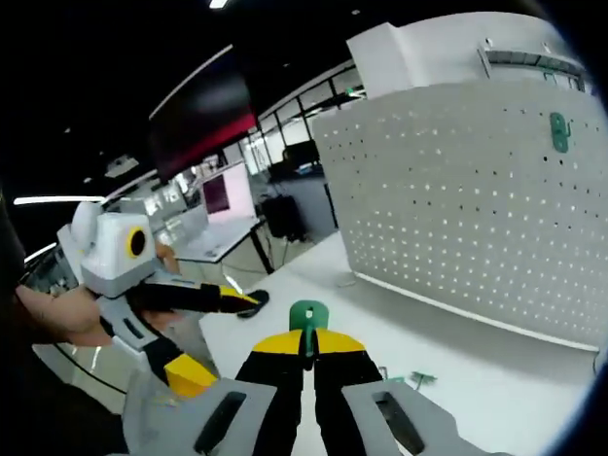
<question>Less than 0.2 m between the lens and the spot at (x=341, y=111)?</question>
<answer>no</answer>
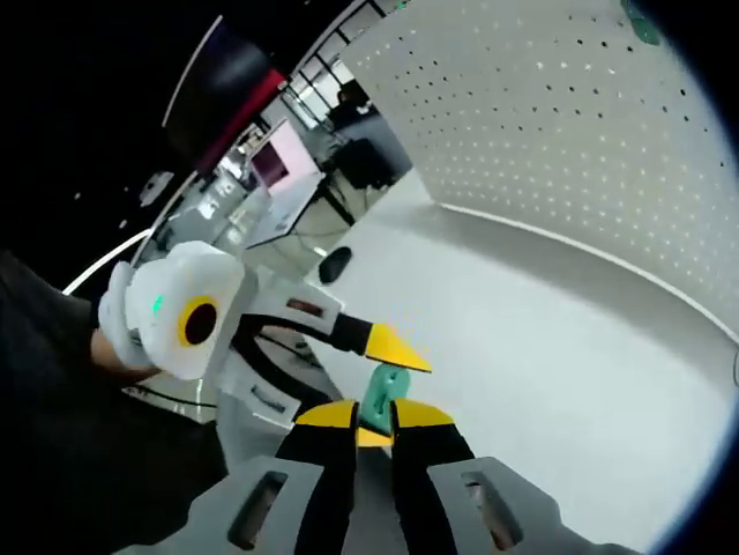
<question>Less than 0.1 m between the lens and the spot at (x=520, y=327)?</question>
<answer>no</answer>
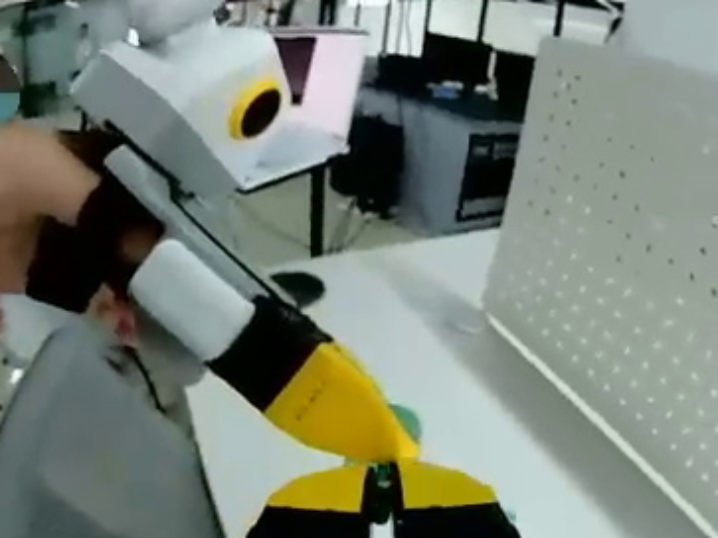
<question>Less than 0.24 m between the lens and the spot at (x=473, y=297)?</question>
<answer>no</answer>
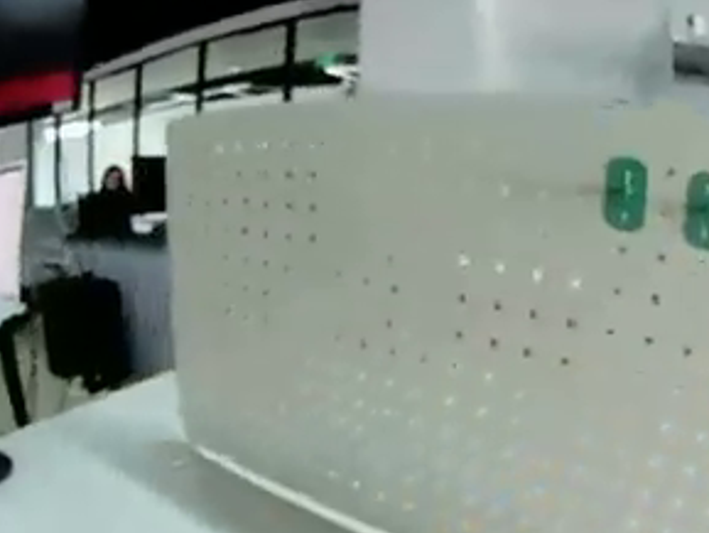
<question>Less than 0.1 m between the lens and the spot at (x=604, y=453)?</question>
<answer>no</answer>
